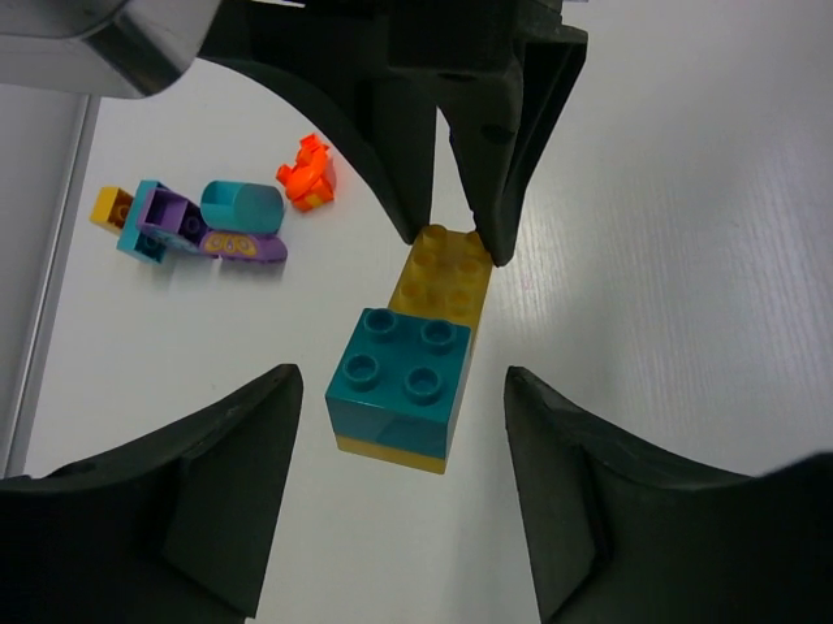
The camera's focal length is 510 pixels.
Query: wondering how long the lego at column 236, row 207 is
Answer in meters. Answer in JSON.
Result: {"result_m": 0.066}
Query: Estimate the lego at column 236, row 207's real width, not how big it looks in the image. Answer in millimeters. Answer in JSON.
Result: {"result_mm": 36}
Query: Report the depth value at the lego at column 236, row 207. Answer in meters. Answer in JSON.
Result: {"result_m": 0.372}
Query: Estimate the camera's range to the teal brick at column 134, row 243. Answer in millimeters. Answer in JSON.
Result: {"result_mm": 403}
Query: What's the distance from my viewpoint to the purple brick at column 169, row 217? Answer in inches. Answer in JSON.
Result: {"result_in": 15.7}
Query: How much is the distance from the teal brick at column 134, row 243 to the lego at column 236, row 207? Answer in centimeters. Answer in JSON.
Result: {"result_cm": 10.0}
